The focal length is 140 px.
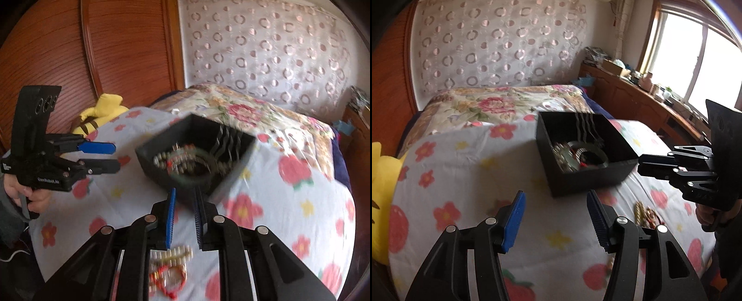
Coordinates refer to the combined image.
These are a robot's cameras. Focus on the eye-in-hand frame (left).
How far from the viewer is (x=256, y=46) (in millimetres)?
1193

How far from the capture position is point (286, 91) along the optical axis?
132.9cm

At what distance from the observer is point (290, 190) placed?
176 mm

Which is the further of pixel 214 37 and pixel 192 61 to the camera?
pixel 192 61

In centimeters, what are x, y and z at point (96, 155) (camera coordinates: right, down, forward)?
(-19.8, -0.1, 27.8)

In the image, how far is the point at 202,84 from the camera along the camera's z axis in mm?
1234

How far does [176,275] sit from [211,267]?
0.04m

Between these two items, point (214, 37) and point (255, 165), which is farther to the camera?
point (214, 37)

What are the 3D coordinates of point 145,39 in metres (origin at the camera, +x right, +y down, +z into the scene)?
(-0.288, -0.855, 0.764)

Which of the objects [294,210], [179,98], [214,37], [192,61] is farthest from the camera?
[192,61]

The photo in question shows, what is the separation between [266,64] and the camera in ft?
4.19

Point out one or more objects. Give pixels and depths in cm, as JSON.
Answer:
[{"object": "loose gold-and-red trinkets", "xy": [170, 271], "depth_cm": 12.0}]

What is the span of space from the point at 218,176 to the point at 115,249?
0.17 meters

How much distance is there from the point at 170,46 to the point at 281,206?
131.9 centimetres

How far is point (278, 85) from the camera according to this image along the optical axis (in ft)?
4.44

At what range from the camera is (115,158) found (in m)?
0.27

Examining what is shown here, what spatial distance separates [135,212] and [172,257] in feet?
0.27

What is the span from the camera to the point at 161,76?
41.79 inches
